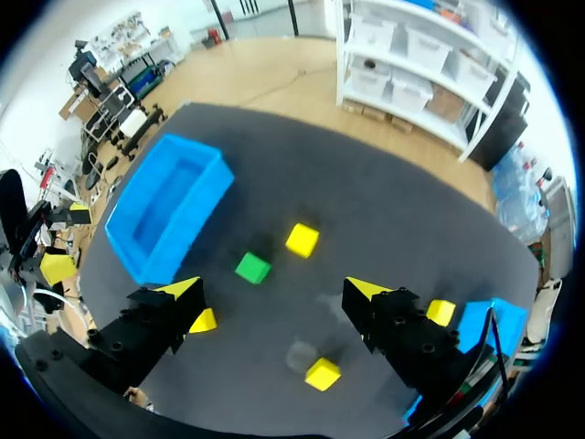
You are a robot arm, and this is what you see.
The yellow cube at column 302, row 241 lies at roughly 0.229 meters from the camera.
The yellow cube at column 302, row 241 is approximately 0.031 meters in width.
The distance from the camera to the green cube at column 252, row 269 is 0.228 meters.
